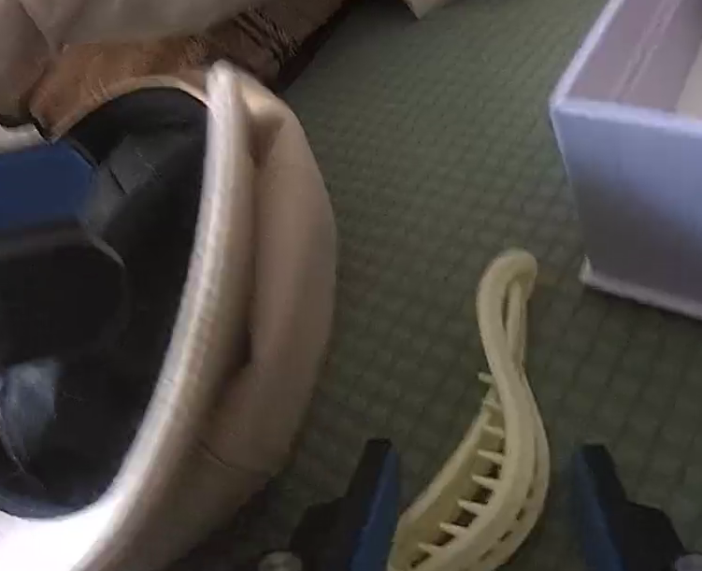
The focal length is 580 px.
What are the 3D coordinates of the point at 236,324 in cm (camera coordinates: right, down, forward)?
(-2.7, 0.9, 13.1)

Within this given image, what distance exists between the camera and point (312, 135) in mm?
248

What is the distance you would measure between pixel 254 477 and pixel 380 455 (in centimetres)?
4.8

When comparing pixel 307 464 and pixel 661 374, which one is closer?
pixel 661 374

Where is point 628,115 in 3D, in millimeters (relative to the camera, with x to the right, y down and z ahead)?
(47, -31, 90)

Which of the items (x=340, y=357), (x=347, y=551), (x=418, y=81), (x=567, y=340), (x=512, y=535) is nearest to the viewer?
(x=347, y=551)

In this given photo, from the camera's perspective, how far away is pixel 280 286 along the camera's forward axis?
14.8 centimetres

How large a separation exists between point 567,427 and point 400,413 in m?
0.04

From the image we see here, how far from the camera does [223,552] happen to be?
0.502 ft

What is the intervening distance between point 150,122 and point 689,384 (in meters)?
0.21

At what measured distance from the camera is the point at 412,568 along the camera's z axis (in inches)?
4.46

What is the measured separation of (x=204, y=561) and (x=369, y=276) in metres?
0.10

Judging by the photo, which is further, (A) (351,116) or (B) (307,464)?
(A) (351,116)

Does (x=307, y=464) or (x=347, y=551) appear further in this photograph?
(x=307, y=464)

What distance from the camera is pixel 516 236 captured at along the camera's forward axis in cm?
16.5

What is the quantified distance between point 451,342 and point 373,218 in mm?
61

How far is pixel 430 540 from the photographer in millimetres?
116

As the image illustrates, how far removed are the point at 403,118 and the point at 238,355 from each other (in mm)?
130

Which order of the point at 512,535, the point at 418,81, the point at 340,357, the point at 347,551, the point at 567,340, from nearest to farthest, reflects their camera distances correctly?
the point at 347,551 < the point at 512,535 < the point at 567,340 < the point at 340,357 < the point at 418,81

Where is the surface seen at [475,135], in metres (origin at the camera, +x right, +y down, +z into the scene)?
(0.043, -0.054, 0.199)

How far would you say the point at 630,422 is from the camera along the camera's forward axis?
119 mm

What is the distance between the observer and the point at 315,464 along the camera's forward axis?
0.510 feet

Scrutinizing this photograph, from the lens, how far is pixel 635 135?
9.1 centimetres
